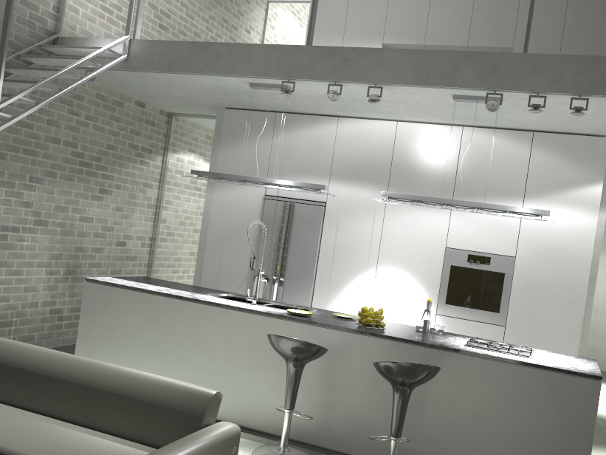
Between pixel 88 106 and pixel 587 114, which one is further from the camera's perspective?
pixel 88 106

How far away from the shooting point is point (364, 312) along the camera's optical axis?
17.5 ft

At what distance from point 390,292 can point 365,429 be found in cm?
215

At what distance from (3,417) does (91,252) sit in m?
4.20

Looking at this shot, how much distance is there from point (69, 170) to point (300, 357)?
156 inches

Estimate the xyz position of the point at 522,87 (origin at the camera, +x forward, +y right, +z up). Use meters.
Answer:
(5.09, 1.72, 1.09)

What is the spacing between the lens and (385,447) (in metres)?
4.92

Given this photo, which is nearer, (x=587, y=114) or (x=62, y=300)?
(x=587, y=114)

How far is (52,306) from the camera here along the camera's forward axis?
7.25 meters

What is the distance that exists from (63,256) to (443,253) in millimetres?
4145

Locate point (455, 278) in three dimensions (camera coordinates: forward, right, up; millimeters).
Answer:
(6667, 1561, -519)

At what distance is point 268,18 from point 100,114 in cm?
441

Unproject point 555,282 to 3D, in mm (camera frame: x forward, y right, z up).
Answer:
(6311, 2465, -537)

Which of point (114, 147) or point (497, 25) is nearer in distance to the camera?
point (114, 147)

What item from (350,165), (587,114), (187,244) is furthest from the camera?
(187,244)

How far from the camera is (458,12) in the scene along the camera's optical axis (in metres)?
8.96

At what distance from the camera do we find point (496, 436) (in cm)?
463

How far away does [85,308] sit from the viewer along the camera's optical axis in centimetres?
602

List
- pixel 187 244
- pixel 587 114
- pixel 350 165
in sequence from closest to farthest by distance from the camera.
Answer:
pixel 587 114
pixel 350 165
pixel 187 244

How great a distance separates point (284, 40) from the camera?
1087 cm

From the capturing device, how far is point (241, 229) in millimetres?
7608

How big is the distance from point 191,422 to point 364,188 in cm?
400

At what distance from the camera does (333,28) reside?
31.6 ft
